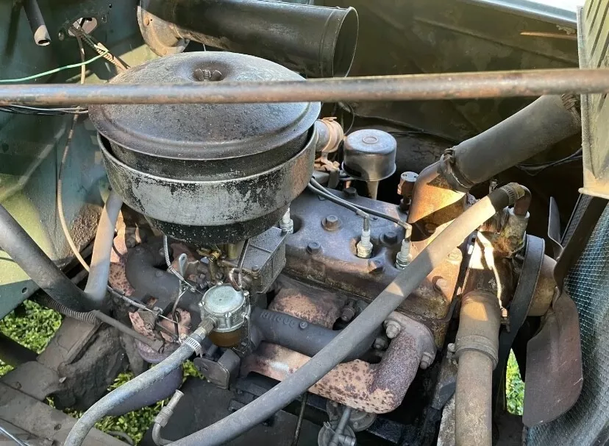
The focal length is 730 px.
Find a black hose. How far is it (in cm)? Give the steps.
Pixel: (513, 140)
Endpoints: (446, 177), (574, 107)
Span in pixels = √((574 − 446)² + (177 − 107)²) = 146 px
Actual span ≈ 17.0 cm
Depth = focal length × actual span / span in pixels = 730 × 17.0 / 146 = 85.0 cm
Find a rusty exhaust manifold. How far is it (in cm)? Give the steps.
Pixel: (356, 372)
Endpoints: (243, 374), (434, 355)
Span in pixels = √((434 − 243)² + (374 − 355)²) = 192 px
Actual span ≈ 24.8 cm
Depth = focal length × actual span / span in pixels = 730 × 24.8 / 192 = 94.3 cm
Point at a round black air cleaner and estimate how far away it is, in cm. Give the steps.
Pixel: (208, 151)
Endpoints: (100, 137), (312, 162)
Span in pixels = √((312 − 100)² + (162 − 137)²) = 213 px
Actual span ≈ 21.5 cm
Depth = focal length × actual span / span in pixels = 730 × 21.5 / 213 = 73.7 cm
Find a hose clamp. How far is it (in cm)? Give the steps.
Pixel: (477, 347)
Endpoints: (455, 342), (497, 352)
Span in pixels = √((497 − 455)² + (352 − 342)²) = 43 px
Actual span ≈ 5.0 cm
Depth = focal length × actual span / span in pixels = 730 × 5.0 / 43 = 84.9 cm
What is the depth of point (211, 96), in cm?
59.4
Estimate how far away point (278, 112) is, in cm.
74.0
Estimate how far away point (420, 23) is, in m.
1.298
